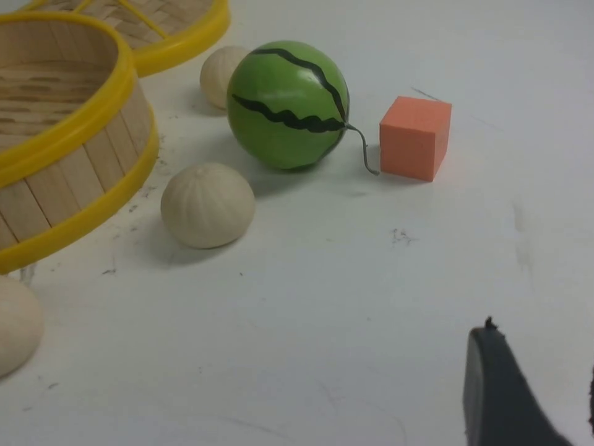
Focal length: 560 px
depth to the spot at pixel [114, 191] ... 13.6 inches
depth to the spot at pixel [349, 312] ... 10.7 inches
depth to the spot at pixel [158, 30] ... 19.5 inches
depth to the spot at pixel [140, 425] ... 9.4 inches
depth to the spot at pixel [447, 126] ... 13.1 inches
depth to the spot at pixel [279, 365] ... 9.9 inches
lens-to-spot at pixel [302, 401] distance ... 9.4 inches
